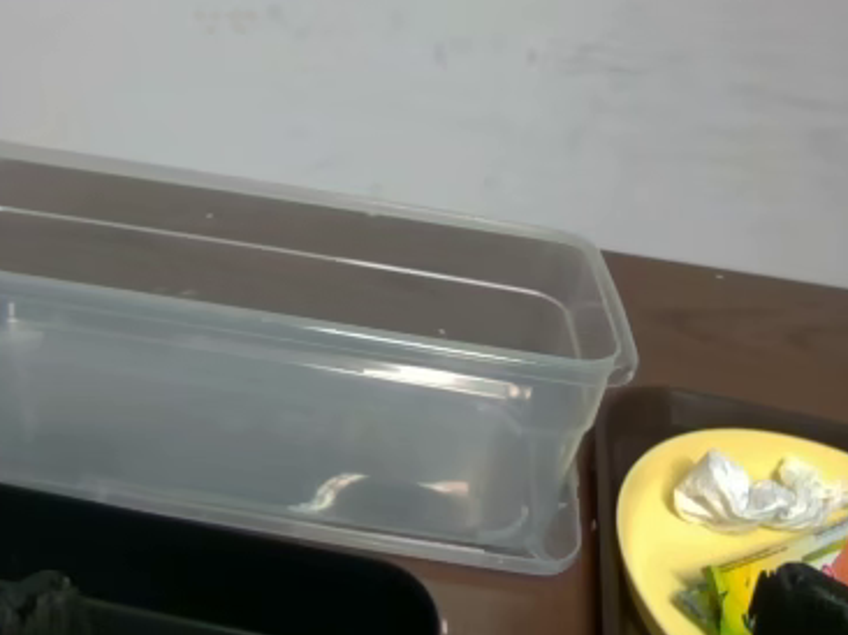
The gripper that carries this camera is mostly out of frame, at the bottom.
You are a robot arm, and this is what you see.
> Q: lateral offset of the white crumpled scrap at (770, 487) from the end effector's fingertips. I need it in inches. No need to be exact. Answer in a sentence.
To line the gripper up with the white crumpled scrap at (770, 487), it needs to move 6 inches right.
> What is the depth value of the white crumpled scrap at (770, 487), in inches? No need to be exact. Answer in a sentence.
The white crumpled scrap at (770, 487) appears at a camera distance of 14 inches.
